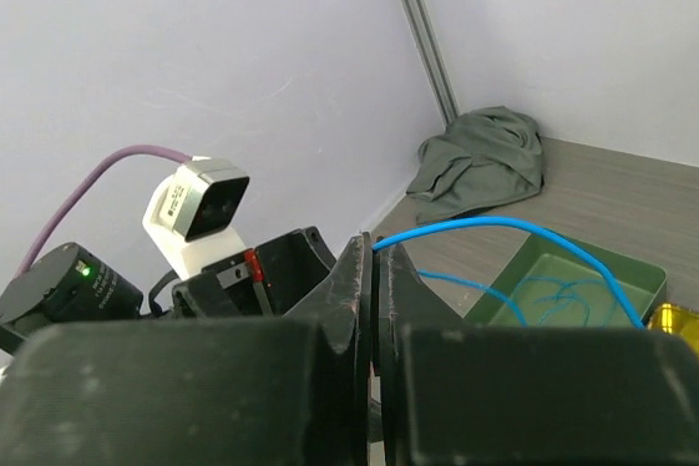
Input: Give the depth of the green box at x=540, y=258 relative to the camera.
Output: 71.9 cm.
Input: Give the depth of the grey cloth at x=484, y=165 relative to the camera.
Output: 85.7 cm.
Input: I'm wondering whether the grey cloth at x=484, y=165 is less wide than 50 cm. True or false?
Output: True.
